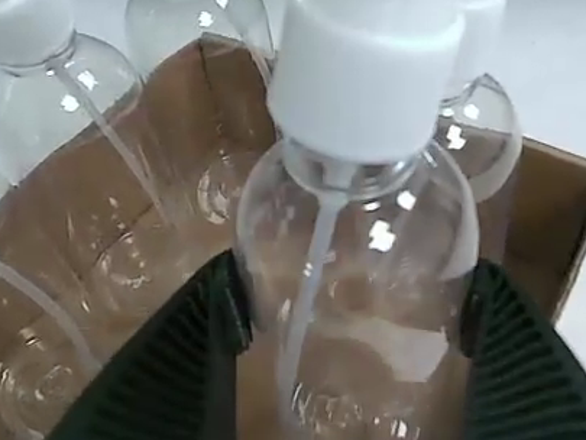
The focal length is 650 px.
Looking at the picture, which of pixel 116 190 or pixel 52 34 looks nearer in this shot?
pixel 52 34

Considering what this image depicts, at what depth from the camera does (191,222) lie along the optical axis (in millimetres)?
258

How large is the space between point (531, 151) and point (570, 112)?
11.1 cm

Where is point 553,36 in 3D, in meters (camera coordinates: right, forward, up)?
(0.134, 0.323, 0.094)

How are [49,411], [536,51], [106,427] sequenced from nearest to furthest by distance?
[106,427]
[49,411]
[536,51]

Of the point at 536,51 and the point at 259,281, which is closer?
the point at 259,281

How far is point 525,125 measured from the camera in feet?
0.934

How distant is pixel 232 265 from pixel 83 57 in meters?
0.078

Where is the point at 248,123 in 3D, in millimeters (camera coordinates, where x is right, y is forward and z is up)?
(-17, 252, 37)

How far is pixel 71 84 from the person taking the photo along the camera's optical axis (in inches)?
6.86

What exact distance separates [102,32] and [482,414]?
317mm

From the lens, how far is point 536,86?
11.81 inches

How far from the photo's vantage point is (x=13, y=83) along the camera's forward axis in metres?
0.170

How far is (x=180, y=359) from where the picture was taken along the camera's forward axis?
10.8cm

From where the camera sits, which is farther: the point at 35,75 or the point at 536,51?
the point at 536,51

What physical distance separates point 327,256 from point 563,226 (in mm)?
128

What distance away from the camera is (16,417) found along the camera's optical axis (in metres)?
0.214

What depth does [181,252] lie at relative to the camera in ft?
0.815

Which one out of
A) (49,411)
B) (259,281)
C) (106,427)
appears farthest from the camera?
(49,411)

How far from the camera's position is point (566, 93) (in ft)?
0.967

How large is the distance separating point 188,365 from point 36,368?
5.31 inches

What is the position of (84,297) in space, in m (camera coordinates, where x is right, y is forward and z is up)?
(-0.072, 0.238, -0.027)

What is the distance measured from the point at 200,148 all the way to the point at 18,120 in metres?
0.093
